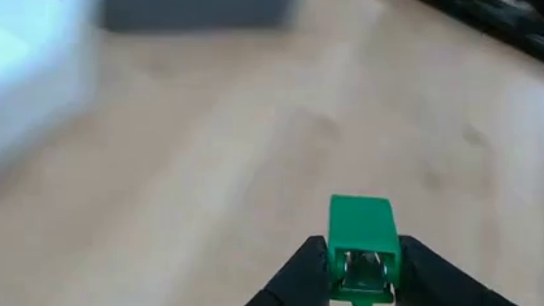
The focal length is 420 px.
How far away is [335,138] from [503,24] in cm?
32.7

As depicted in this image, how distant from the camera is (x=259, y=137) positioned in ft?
1.059

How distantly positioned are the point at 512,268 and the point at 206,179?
0.233 metres

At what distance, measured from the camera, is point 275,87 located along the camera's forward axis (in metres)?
0.364

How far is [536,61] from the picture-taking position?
0.512m

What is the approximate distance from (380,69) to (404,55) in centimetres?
4.7

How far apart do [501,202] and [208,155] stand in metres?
0.243

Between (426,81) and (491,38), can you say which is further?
(491,38)

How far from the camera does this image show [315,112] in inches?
13.97

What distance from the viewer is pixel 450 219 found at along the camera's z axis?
0.311 metres

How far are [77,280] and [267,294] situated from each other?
0.621ft

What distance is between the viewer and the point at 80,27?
0.260 metres

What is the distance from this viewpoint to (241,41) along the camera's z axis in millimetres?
395

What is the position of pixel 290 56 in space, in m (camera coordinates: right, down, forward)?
(0.019, -0.089, 0.396)

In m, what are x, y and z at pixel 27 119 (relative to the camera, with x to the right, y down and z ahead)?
(-0.141, -0.019, 0.264)

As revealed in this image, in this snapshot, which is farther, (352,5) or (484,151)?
(352,5)

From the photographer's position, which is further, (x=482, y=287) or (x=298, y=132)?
(x=298, y=132)

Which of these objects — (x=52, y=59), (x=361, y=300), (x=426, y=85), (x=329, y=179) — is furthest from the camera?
(x=426, y=85)

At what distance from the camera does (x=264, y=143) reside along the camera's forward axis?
32.0 centimetres

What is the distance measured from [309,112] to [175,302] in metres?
0.187

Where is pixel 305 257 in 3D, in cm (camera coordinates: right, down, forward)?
(0.7, 2.3, 9.0)

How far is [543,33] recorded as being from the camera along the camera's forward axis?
0.497 metres

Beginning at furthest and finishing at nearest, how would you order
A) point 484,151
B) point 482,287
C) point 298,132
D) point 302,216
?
point 484,151, point 298,132, point 302,216, point 482,287
